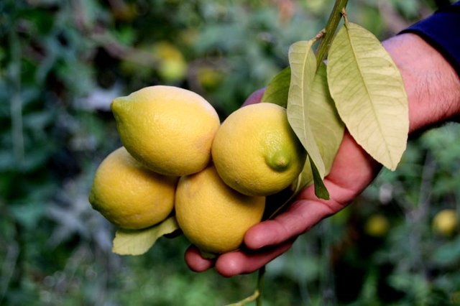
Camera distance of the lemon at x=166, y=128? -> About 55.4 centimetres.
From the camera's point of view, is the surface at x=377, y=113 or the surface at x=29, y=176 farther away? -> The surface at x=29, y=176.
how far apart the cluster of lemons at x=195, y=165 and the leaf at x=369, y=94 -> About 13.6 centimetres.
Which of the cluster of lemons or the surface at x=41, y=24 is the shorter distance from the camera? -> The cluster of lemons.
